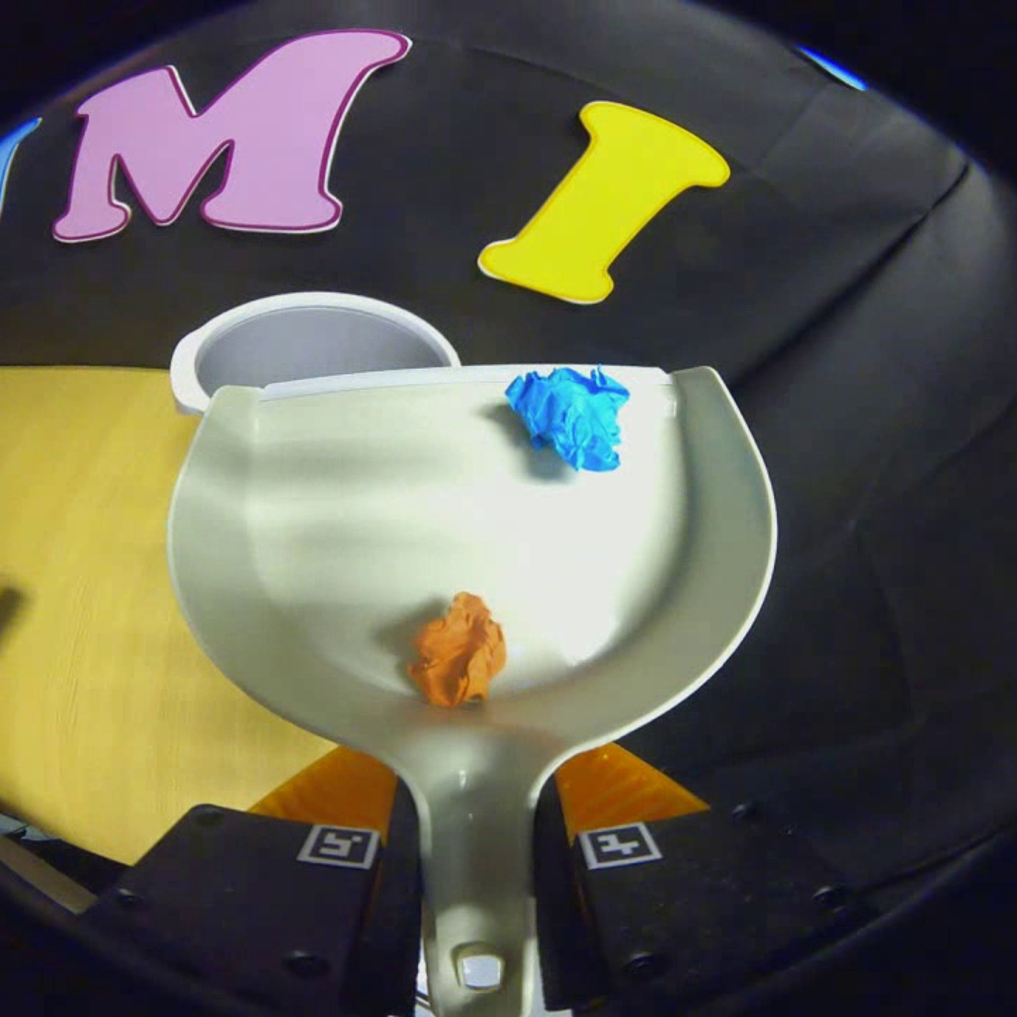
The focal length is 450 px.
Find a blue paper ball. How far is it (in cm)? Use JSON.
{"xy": [572, 414], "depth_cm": 15.5}
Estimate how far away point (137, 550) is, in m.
0.339
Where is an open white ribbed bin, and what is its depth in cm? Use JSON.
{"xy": [276, 346], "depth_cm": 38.7}
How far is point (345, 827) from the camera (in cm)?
6.8
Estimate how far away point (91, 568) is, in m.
0.309
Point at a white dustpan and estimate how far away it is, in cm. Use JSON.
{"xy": [359, 538], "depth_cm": 16.5}
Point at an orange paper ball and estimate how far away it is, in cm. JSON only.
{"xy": [459, 651], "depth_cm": 14.1}
